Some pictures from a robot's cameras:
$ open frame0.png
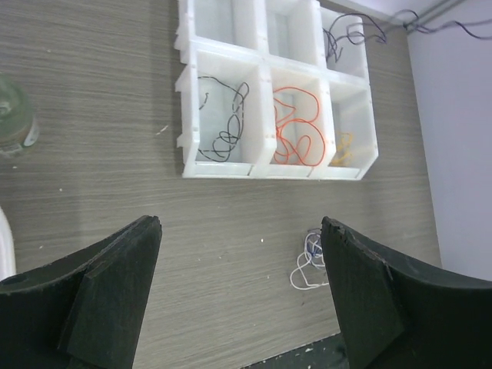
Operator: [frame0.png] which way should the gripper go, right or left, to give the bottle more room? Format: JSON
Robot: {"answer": "right"}
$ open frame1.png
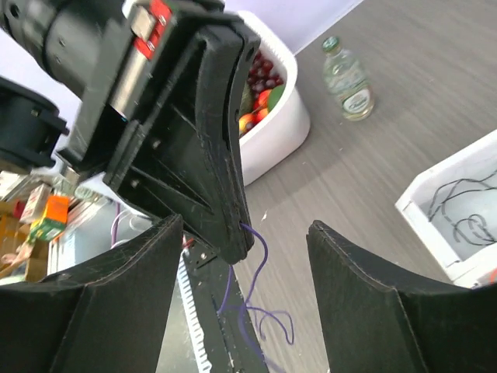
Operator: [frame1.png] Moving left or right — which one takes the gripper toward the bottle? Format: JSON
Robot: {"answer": "right"}
